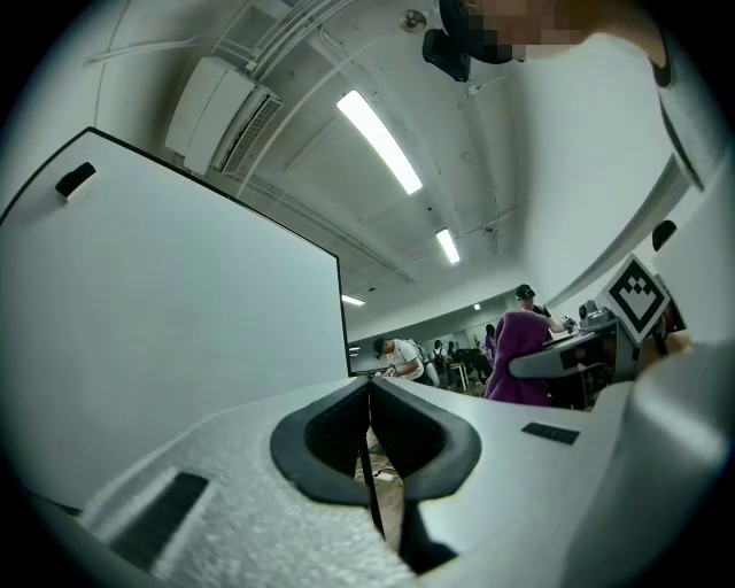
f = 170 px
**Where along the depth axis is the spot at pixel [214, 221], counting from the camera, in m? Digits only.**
0.41

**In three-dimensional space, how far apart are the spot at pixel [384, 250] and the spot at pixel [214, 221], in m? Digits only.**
3.41

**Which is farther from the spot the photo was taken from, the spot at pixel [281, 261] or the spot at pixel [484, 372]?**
spot at pixel [484, 372]

